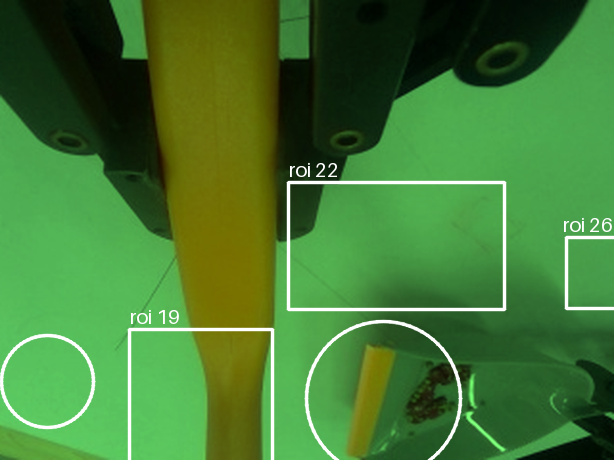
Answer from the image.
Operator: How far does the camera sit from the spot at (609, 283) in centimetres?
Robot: The spot at (609, 283) appears at a camera distance of 31.4 cm.
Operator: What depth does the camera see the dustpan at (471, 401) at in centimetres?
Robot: The image puts the dustpan at (471, 401) at a depth of 34.8 cm.
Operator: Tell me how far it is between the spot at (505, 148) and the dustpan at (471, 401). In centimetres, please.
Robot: The real-world distance between the spot at (505, 148) and the dustpan at (471, 401) is approximately 21.9 cm.
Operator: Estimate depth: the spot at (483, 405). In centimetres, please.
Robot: The spot at (483, 405) has a depth from the camera of 34.8 cm.
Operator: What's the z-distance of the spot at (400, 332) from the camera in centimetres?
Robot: Seen from the camera, the spot at (400, 332) lies at a depth of 31.9 cm.
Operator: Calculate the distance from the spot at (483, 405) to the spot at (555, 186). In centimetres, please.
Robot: distance from the spot at (483, 405) to the spot at (555, 186) is roughly 19.4 cm
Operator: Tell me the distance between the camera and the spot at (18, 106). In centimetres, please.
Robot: The image puts the spot at (18, 106) at a depth of 5.8 cm.
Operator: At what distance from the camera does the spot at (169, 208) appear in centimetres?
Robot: From where the picture was taken, the spot at (169, 208) is about 8.6 cm away.
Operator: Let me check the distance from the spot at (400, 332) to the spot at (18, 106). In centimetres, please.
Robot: Straight-line distance, the spot at (400, 332) to the spot at (18, 106): 29.9 cm.
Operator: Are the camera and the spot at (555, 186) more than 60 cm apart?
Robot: no
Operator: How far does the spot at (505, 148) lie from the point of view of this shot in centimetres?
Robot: In this image, the depth of the spot at (505, 148) is roughly 22.8 cm.
